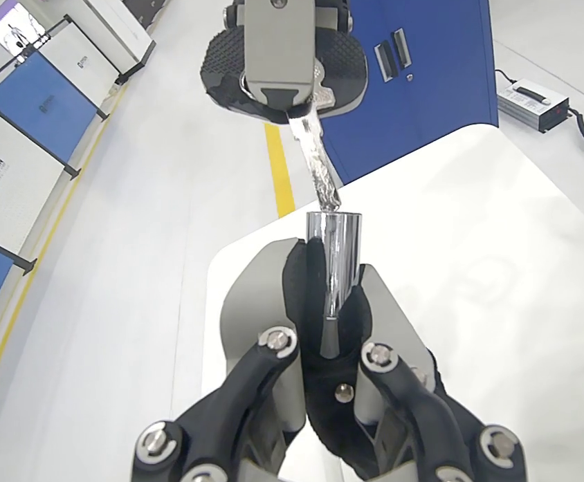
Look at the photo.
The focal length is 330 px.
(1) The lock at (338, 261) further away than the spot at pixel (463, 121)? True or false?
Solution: False
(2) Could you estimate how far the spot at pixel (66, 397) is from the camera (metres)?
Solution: 1.726 m
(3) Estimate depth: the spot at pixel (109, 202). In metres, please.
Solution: 2.971 m
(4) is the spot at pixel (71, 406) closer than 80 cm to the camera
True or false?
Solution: False
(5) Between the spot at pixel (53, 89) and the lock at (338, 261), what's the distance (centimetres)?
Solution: 527.6 cm
